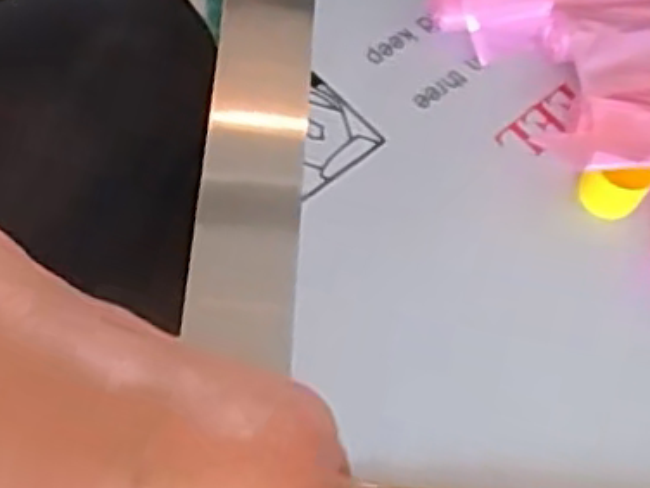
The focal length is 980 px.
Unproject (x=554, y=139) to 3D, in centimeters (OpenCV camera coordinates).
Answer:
(11.3, -5.2, 50.1)

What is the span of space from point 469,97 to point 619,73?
75 millimetres

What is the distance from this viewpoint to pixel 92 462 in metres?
0.170

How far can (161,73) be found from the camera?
53.3cm

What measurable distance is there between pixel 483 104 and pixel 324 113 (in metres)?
0.083

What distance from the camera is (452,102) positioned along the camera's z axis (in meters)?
0.519

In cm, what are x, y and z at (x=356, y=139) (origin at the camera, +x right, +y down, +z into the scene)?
(1.5, -5.3, 50.1)

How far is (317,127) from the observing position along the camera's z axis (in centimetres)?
50.0

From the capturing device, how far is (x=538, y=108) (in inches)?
20.63

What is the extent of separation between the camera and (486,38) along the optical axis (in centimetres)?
53.4

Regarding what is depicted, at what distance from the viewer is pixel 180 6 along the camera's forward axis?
513 millimetres

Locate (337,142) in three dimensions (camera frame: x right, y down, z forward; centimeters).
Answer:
(0.6, -5.2, 49.9)

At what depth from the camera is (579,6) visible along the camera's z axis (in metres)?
0.527

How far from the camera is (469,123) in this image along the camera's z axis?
1.684 feet

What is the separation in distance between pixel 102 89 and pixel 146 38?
0.039m
